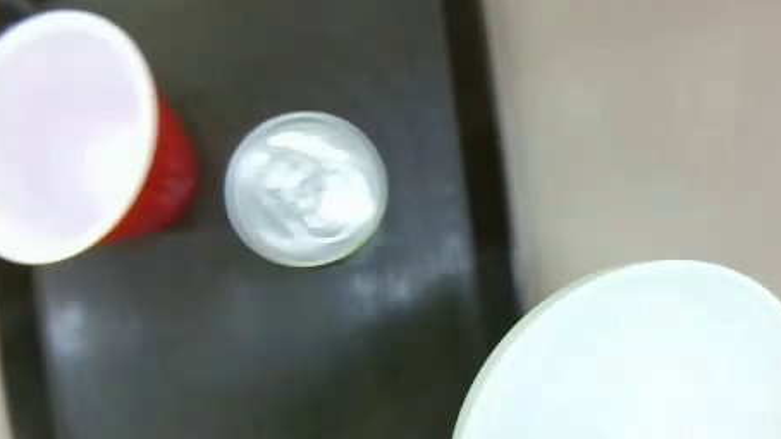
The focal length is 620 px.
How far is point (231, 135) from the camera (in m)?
0.314
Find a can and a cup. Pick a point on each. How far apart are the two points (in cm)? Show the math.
Can: pixel (307, 188), depth ~ 21.8 cm
Cup: pixel (62, 142), depth ~ 21.7 cm
Difference in the image plane ~ 10.4 cm
Depth difference = 21.8 - 21.7 = 0.1 cm
Distance = sqrt(difference in the image plane**2 + depth difference**2) = sqrt(10.4**2 + 0.1**2) = 10.4 cm
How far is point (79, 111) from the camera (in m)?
0.215
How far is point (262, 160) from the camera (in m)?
0.217
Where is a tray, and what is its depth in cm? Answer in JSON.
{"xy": [277, 403], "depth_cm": 31.6}
